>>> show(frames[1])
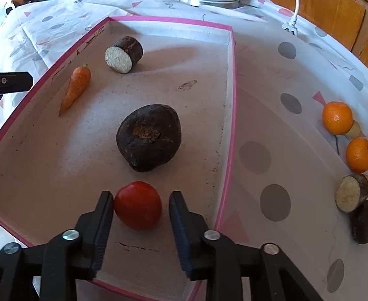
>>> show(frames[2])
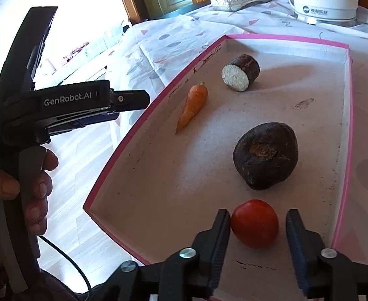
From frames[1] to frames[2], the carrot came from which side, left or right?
Left

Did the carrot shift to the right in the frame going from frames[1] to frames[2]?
Yes

